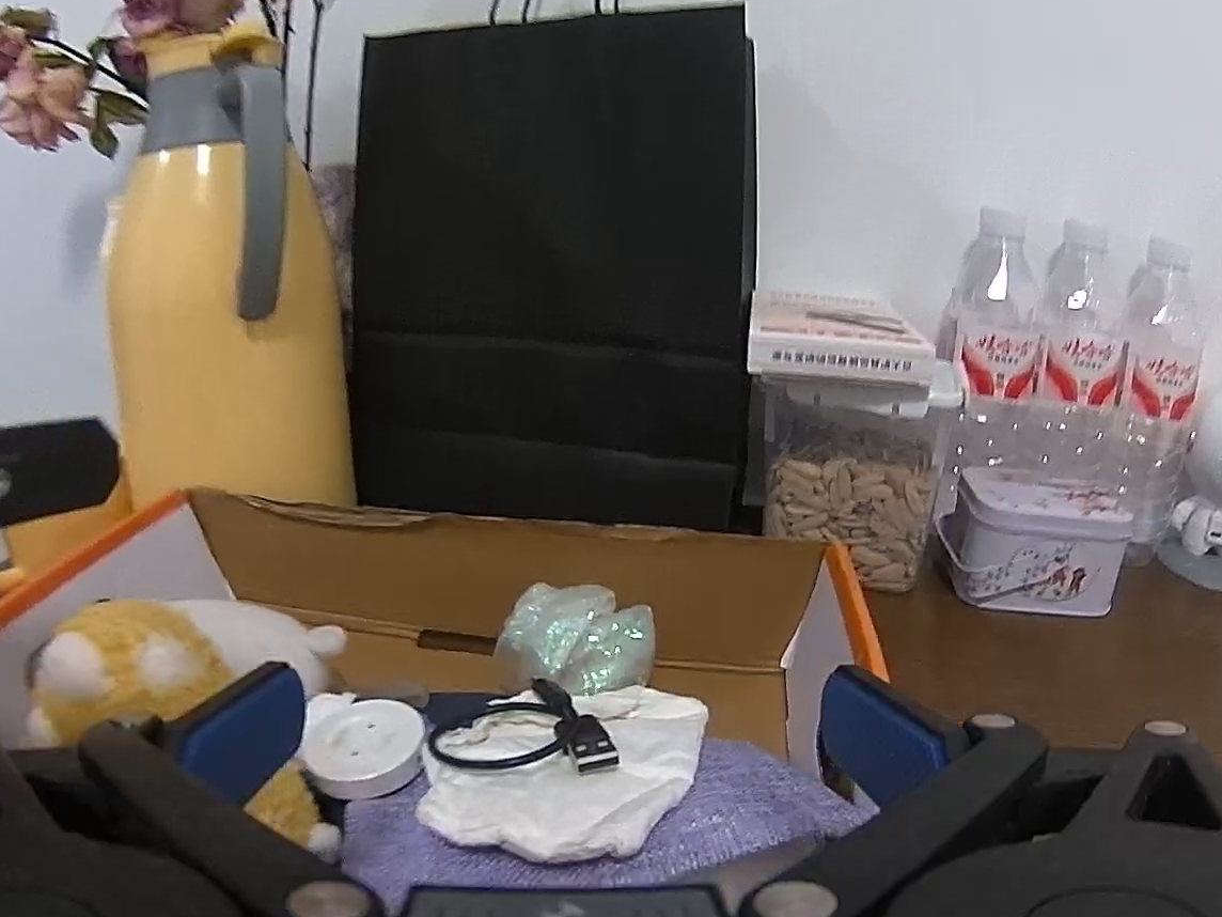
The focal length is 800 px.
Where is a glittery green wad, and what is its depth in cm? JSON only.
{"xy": [581, 632], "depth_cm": 30.5}
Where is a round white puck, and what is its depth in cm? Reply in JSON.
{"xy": [364, 741], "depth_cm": 23.8}
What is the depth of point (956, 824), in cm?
6.5
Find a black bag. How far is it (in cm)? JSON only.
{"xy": [554, 247], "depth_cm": 45.4}
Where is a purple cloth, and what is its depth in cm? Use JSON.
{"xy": [757, 792], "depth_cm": 20.9}
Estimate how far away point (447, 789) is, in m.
0.202
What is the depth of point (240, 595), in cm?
40.6
